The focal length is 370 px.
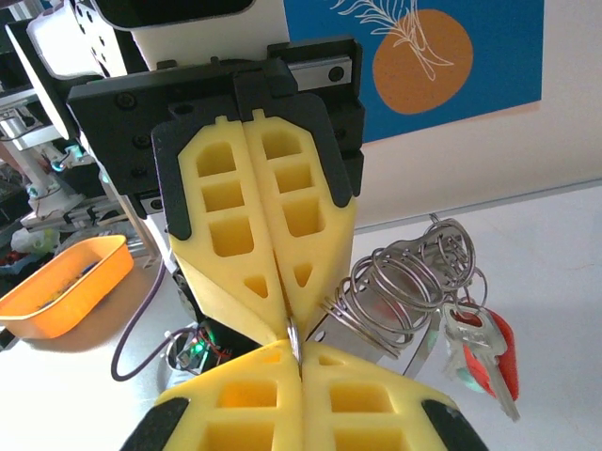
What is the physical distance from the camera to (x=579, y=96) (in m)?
0.624

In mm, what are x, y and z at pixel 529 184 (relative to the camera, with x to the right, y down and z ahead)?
(445, -79, 710)

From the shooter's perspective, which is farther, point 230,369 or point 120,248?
point 120,248

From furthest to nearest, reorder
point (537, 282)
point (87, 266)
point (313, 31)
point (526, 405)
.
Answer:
point (87, 266)
point (313, 31)
point (537, 282)
point (526, 405)

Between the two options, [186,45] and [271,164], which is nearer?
[271,164]

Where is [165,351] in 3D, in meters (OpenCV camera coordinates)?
(-0.194, 0.183, 0.532)

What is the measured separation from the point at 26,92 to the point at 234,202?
848 mm

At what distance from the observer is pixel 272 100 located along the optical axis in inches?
4.40

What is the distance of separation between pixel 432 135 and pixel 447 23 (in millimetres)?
182

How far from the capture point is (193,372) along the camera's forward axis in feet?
1.562

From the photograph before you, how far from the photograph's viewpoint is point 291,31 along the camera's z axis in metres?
0.595

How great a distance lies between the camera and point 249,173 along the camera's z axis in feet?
0.329

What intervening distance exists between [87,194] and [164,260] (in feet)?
3.288

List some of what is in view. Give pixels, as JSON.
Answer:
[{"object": "red tag", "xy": [508, 360]}, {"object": "orange tray", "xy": [66, 283]}]

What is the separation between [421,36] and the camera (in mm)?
589

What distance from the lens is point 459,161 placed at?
2.273 ft

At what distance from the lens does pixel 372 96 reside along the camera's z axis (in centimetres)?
64.0

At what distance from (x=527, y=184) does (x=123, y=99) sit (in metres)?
0.777
